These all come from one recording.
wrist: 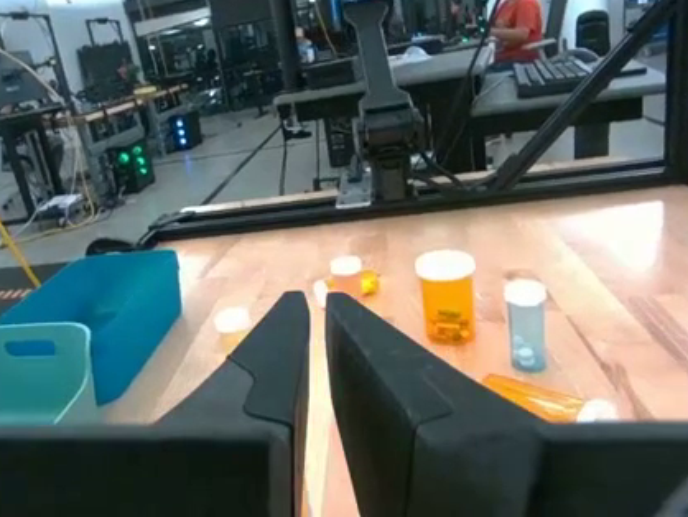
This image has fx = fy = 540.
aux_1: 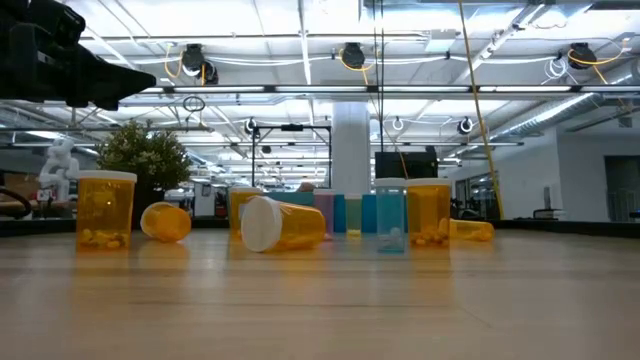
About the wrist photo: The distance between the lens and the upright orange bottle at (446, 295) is 412 mm.
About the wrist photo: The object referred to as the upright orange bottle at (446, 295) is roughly 75 mm long.
